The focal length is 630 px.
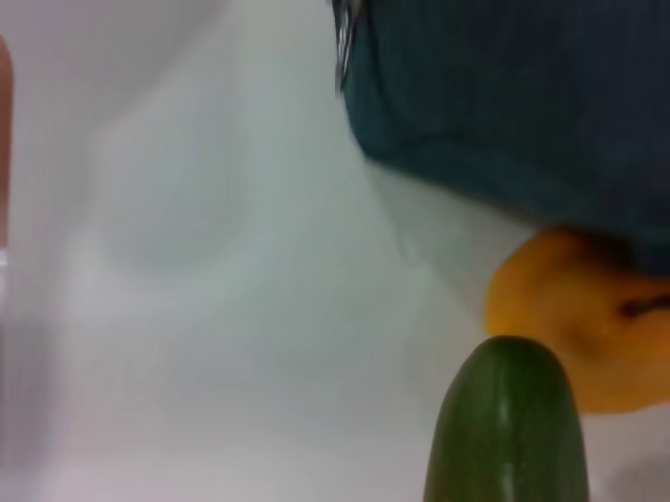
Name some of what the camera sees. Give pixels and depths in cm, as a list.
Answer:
- pear [586,314]: 21.4 cm

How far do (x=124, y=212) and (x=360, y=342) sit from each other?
11.0 centimetres

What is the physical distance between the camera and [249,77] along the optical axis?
0.269 meters

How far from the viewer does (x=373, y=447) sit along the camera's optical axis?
0.252 meters

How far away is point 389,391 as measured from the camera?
255 mm

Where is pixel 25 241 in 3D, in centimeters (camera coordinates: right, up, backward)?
(-12.8, 0.5, -25.8)

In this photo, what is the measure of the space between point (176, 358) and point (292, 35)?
0.472 ft

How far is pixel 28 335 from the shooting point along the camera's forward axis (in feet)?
0.835

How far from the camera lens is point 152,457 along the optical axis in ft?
0.821

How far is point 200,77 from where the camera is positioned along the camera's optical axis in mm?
269

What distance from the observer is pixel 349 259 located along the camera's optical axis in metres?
0.260

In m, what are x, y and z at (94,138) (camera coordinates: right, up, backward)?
(-0.102, 0.047, -0.264)

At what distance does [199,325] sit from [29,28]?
0.145 metres

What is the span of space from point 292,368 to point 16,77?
0.167 m

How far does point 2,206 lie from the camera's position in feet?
0.848
